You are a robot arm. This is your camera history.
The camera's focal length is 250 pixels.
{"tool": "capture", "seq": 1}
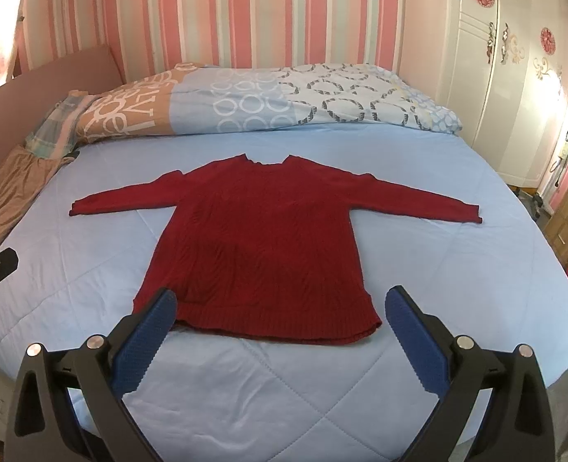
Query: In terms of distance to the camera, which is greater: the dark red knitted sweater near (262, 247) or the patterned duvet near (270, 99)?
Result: the patterned duvet
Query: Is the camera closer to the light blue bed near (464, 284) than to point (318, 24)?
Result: yes
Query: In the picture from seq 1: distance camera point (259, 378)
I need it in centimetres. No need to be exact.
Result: 32 centimeters
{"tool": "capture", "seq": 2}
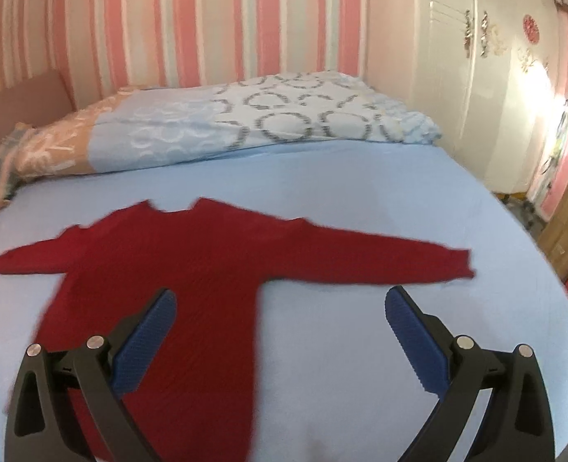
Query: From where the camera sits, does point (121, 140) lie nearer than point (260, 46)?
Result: yes
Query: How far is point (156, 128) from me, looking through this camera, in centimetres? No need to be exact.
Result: 69 centimeters
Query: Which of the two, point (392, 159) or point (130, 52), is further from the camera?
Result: point (130, 52)
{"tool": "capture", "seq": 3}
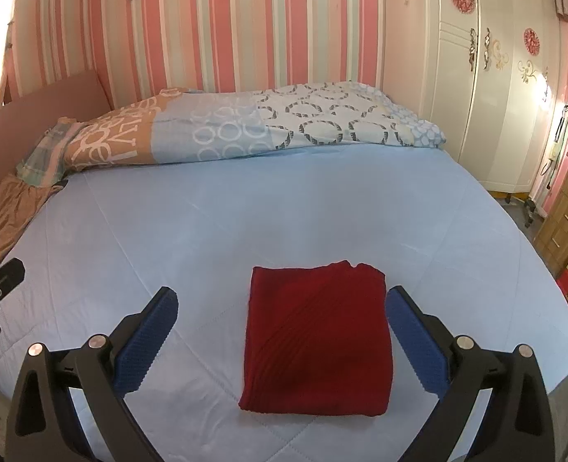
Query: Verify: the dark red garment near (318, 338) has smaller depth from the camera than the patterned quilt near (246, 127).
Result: yes
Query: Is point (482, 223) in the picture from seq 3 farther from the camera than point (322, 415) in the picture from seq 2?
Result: yes
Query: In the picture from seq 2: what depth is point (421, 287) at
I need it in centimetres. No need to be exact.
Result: 37 centimeters
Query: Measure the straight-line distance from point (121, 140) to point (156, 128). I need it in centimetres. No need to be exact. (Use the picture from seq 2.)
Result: 13 centimeters
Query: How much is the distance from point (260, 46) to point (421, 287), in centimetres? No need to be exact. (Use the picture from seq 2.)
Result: 158 centimeters
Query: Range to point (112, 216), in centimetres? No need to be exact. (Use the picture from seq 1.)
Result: 57 centimeters
